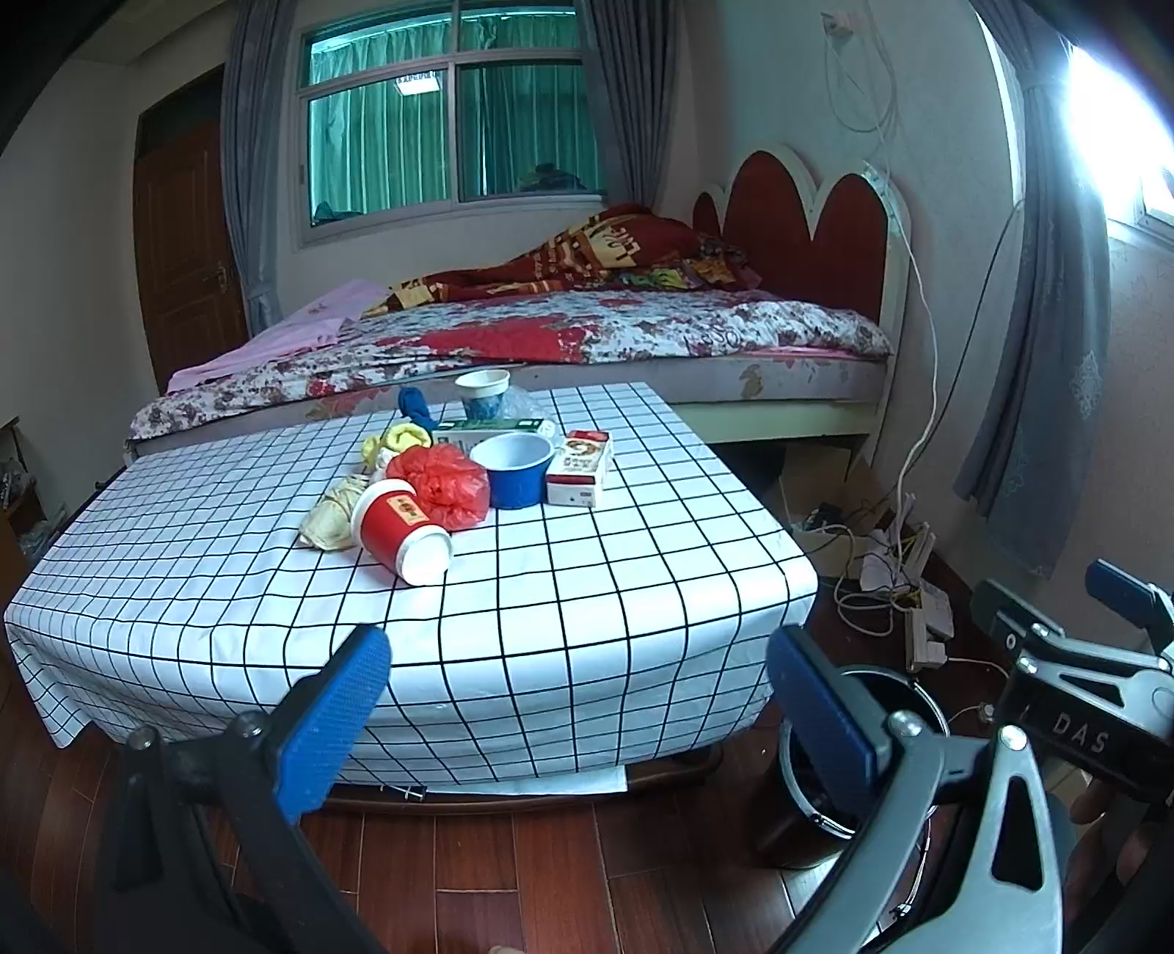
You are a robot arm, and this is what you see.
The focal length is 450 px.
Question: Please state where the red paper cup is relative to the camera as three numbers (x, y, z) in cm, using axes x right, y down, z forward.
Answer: (-13.7, 2.5, 33.8)

